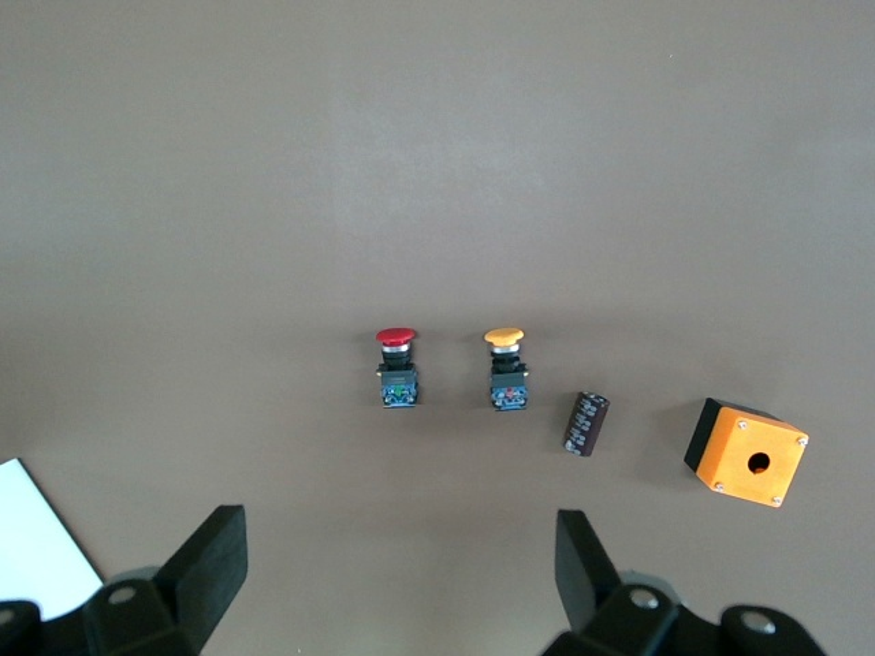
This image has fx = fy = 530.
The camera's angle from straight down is 11°.
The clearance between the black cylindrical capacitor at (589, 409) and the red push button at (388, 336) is 181mm.
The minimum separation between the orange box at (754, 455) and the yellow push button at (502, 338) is 206mm.
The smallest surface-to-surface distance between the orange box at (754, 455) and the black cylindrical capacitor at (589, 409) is 100mm.
